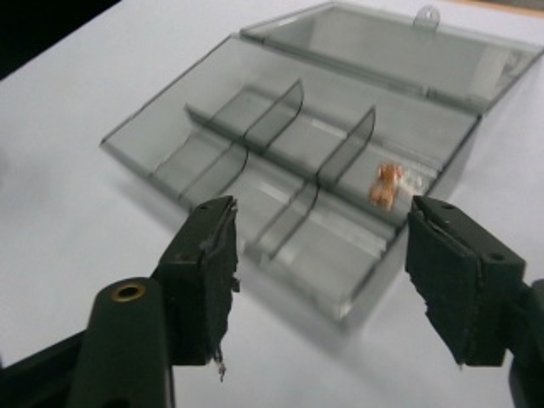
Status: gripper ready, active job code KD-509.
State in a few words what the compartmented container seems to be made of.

Clear grey plastic

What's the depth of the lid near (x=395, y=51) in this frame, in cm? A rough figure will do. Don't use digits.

Twenty-nine centimetres

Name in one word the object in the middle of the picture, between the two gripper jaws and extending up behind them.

Box

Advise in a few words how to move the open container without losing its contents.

Close it and keep it level

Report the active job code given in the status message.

The active job code is KD-509.

